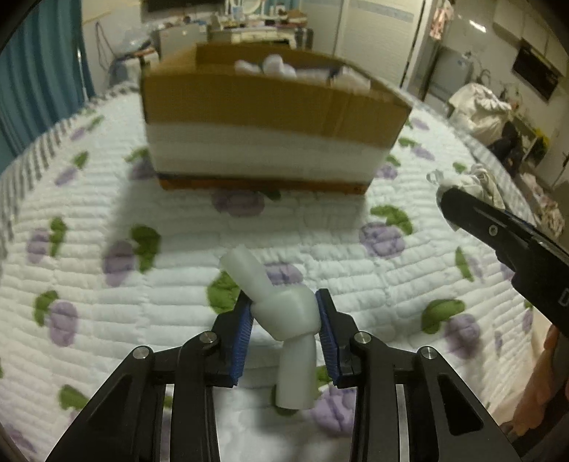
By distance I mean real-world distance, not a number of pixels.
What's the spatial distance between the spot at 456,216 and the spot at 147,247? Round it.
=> 0.22 metres
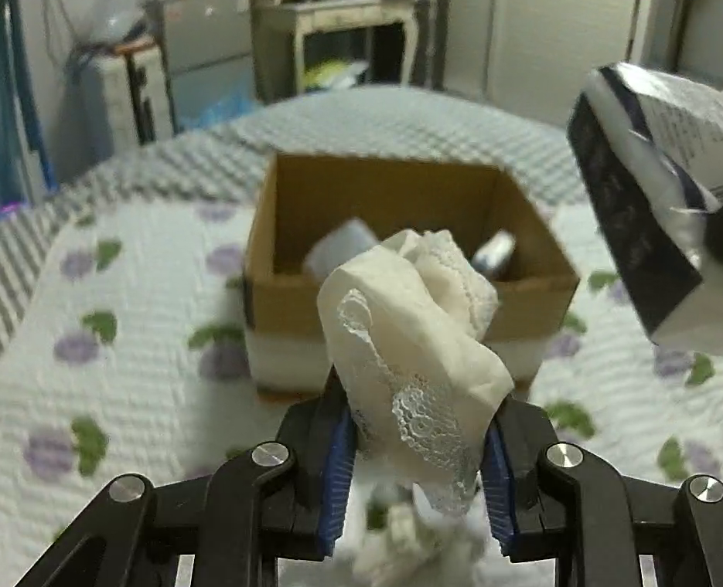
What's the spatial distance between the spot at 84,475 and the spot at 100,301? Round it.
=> 0.17 metres
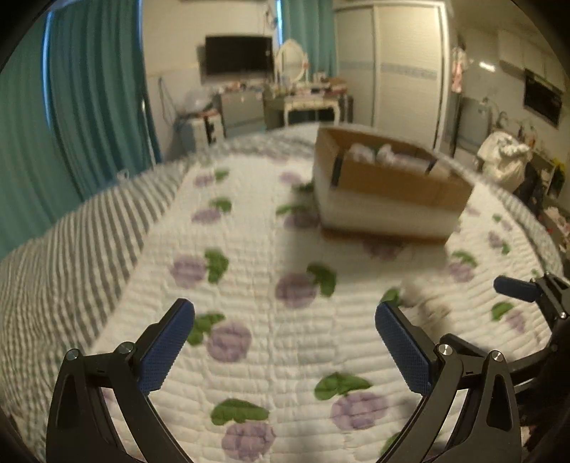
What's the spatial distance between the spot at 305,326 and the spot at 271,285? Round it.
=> 0.06 metres
